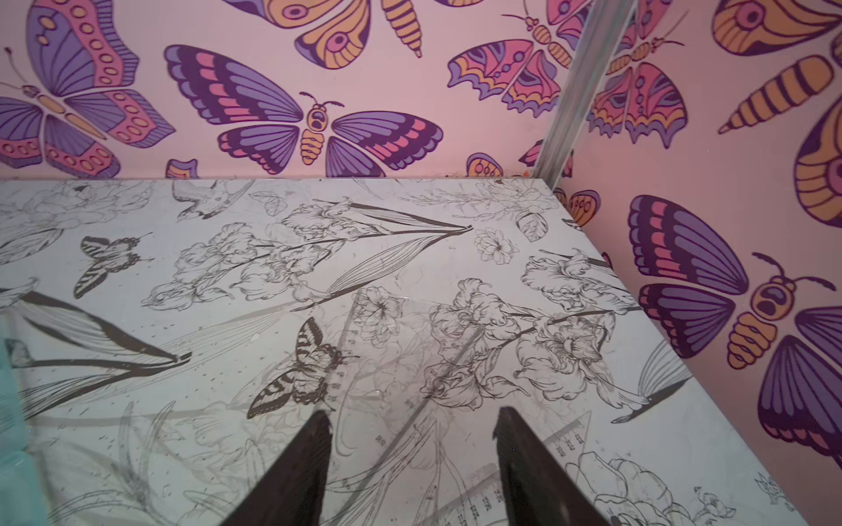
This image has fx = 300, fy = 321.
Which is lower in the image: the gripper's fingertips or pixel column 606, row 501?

pixel column 606, row 501

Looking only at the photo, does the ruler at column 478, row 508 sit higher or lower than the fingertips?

lower

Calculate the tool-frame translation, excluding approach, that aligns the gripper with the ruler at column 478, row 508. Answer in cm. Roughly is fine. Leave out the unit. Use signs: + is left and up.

-4, -14

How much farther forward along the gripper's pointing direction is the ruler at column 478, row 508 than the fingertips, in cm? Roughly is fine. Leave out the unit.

5

